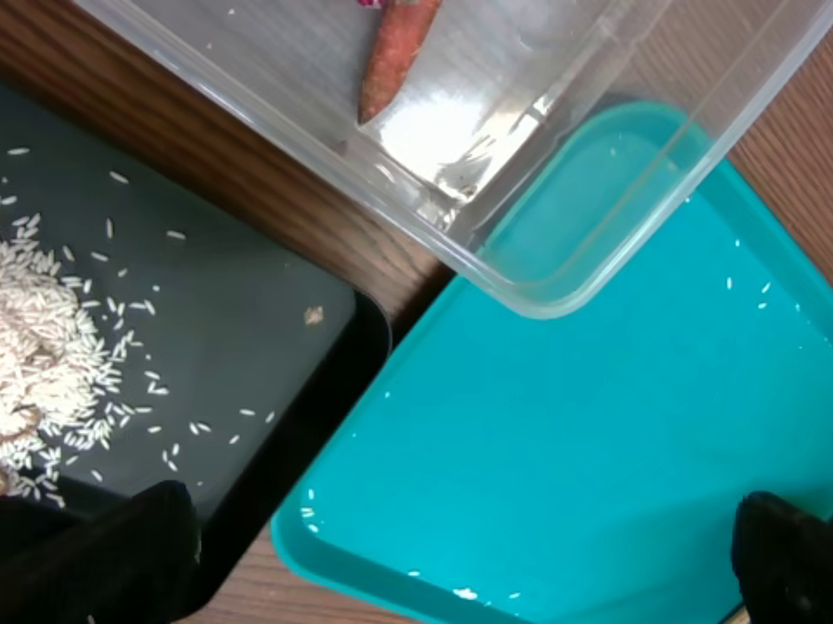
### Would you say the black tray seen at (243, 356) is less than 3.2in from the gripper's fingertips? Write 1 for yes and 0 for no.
0

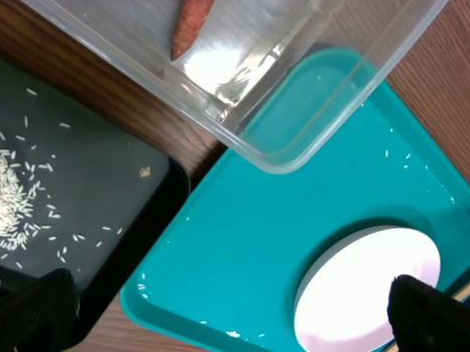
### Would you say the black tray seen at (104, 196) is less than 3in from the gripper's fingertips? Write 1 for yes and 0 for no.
0

